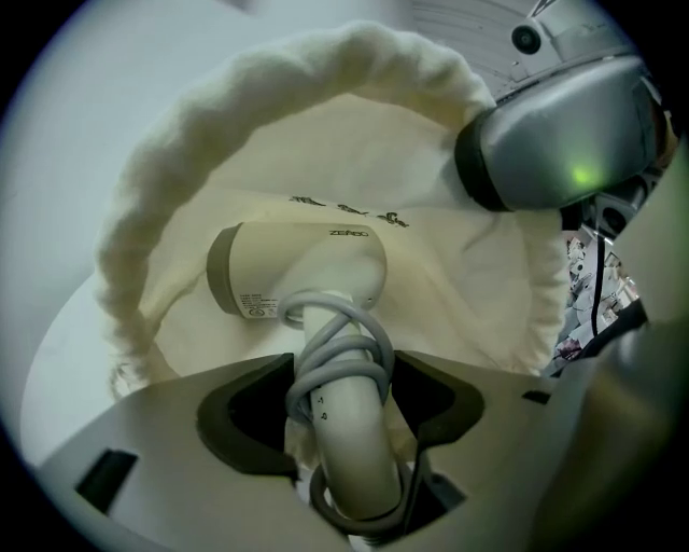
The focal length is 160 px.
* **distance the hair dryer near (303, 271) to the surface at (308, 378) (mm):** 54
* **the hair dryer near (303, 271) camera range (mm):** 88
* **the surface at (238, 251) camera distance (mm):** 82
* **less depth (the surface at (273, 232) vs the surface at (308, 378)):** surface at (308, 378)
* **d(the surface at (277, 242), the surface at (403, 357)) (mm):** 92
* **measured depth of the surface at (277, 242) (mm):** 86
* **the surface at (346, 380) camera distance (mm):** 61
